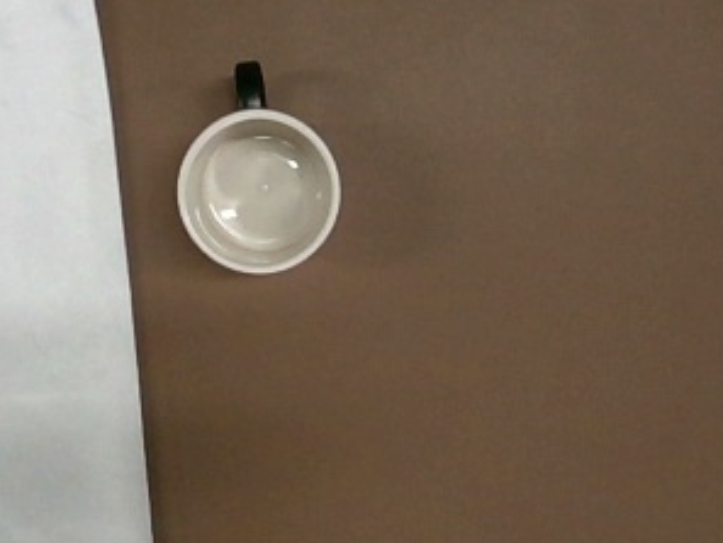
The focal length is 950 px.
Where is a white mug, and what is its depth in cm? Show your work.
Pixel: (261, 176)
Edge pixels: (205, 129), (312, 253)
Size in the image = sqrt((312 - 205)**2 + (253 - 129)**2) = 164 px
True size ~ 10.4 cm
Depth = focal length * true size / size in the image = 950 * 10.4 / 164 = 60.2 cm
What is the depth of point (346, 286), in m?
0.638
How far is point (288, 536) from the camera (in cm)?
65.2
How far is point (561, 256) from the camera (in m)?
0.637
